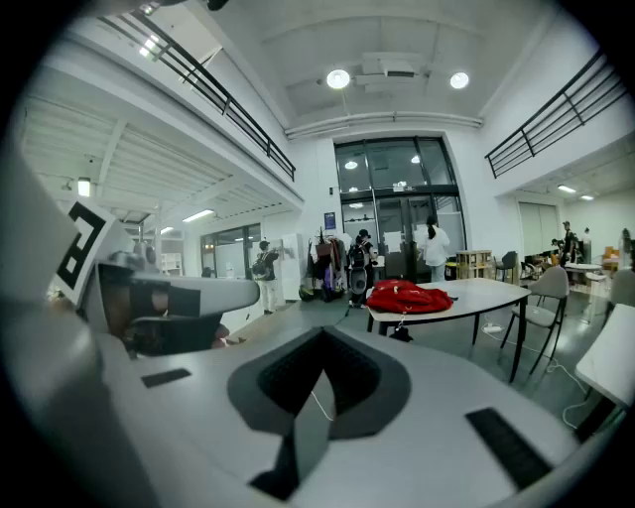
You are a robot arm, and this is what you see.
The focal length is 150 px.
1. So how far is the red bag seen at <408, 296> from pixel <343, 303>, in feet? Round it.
8 feet
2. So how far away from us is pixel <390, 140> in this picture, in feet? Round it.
12 feet
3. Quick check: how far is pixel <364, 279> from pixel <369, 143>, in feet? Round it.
14 feet
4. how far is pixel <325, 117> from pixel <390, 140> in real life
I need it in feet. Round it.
7 feet
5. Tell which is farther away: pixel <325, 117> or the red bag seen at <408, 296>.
pixel <325, 117>
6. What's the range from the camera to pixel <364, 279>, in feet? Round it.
8 feet
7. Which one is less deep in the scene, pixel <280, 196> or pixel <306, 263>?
pixel <280, 196>
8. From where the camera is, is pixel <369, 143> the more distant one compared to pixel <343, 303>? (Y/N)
Y
